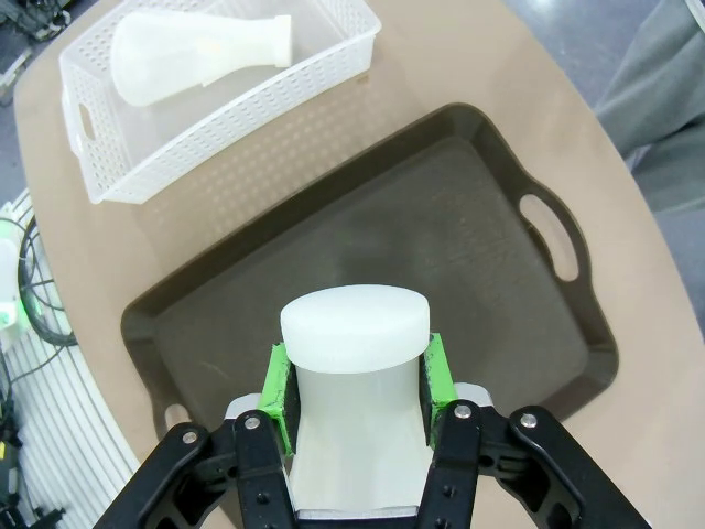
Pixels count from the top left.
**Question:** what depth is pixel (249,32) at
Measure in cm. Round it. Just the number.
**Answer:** 30

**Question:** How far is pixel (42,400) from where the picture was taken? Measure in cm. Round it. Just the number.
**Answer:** 52

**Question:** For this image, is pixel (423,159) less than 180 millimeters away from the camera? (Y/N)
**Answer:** N

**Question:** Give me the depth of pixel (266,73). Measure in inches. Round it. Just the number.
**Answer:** 14

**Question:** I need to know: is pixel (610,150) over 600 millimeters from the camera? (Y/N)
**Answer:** N

